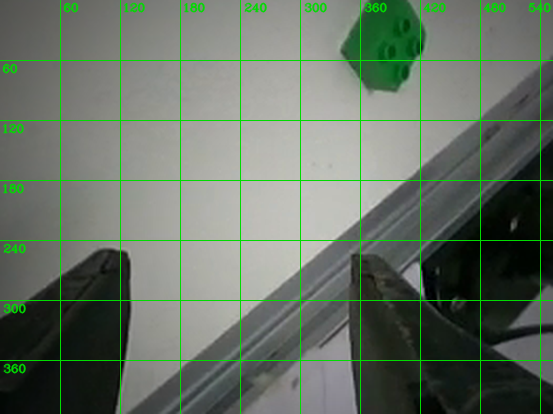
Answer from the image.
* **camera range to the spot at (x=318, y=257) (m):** 0.428
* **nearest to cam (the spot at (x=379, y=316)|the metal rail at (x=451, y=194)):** spot at (x=379, y=316)
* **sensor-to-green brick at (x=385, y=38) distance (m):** 0.399
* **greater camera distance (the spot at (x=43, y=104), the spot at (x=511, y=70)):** spot at (x=511, y=70)
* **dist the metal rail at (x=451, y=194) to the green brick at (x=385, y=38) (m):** 0.141
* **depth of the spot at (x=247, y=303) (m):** 0.396
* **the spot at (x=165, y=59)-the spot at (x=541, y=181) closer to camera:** spot at (x=165, y=59)
